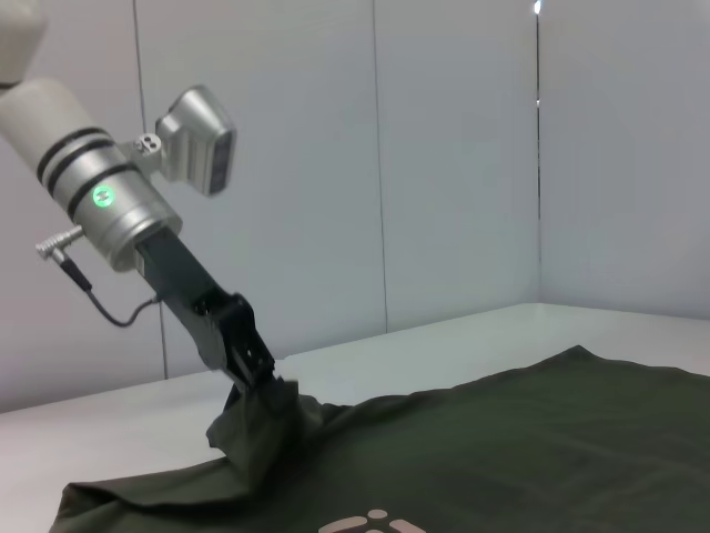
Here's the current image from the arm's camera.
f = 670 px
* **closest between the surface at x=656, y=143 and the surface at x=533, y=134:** the surface at x=656, y=143
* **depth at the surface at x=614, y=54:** 45.9 inches
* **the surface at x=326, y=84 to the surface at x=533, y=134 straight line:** 18.7 inches
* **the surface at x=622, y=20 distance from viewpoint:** 45.1 inches
